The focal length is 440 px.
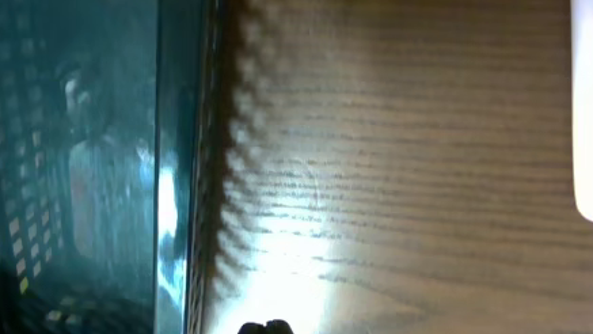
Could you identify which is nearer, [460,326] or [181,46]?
[181,46]

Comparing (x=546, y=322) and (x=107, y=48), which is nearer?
(x=107, y=48)

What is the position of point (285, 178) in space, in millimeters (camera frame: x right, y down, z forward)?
(-5, 5, 172)

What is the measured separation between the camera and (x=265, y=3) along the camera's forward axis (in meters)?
0.149

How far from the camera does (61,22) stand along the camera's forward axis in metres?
0.154

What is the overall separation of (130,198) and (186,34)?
9.5 cm

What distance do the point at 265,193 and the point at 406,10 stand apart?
0.082 meters

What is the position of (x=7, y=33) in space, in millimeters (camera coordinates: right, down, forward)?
(-107, -49, 156)

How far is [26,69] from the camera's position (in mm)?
161

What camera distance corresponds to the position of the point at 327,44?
15.3cm

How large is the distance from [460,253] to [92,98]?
0.511 ft

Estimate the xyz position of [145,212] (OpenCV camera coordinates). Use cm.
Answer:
(-6.4, 1.9, 18.0)

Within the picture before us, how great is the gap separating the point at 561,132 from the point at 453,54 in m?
0.047

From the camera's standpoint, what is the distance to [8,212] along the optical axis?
0.184 m

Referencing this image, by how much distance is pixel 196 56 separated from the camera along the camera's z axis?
108 mm

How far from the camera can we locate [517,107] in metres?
0.157

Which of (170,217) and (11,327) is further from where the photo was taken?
(11,327)

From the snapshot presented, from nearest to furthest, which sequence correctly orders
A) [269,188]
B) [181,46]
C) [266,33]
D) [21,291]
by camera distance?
[181,46] → [266,33] → [269,188] → [21,291]

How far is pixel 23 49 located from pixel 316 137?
0.374 ft

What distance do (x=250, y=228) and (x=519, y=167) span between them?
104 millimetres

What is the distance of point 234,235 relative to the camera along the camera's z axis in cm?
18.3

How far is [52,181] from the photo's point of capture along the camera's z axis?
0.583 feet

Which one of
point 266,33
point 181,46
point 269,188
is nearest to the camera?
point 181,46
